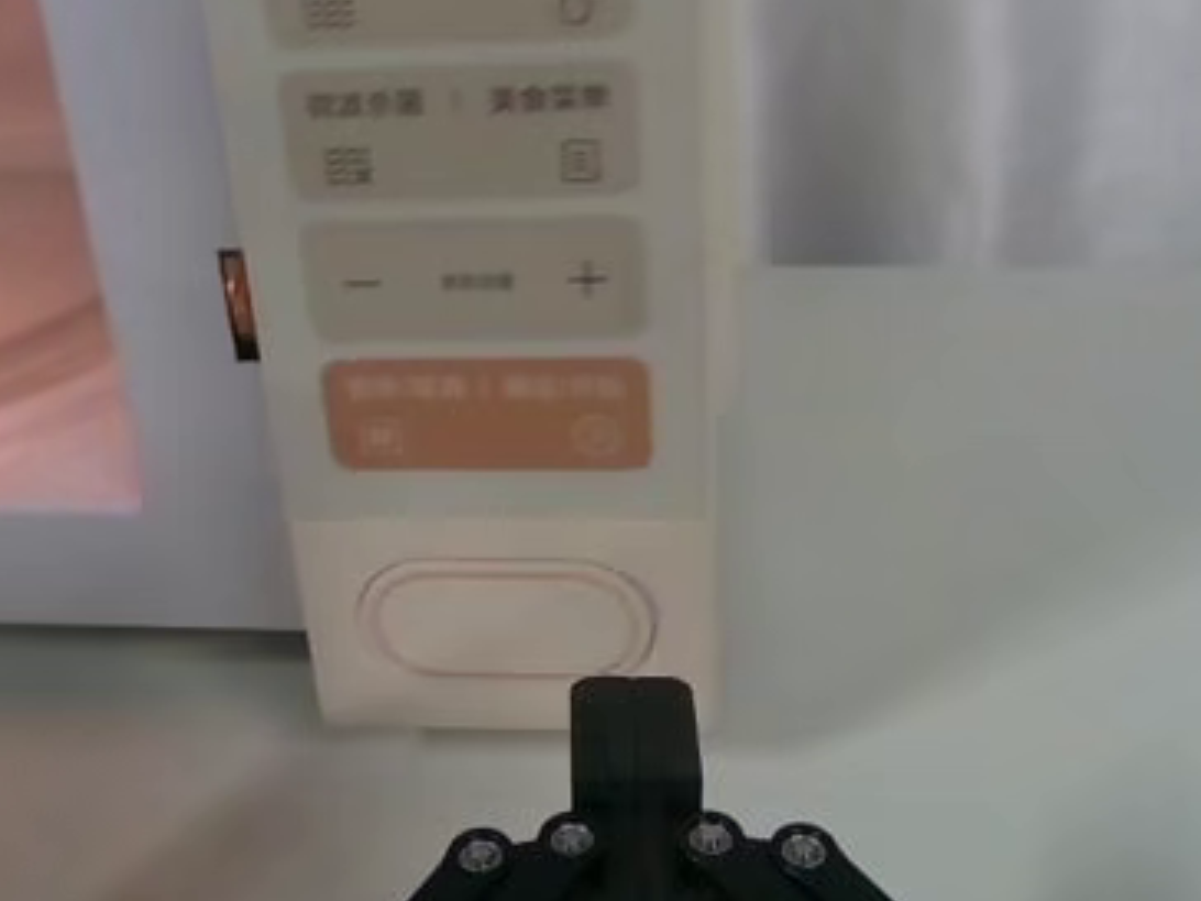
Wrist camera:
Input: Whats the length of the button near [447, 618]
I need it in m.
Output: Around 0.058 m.
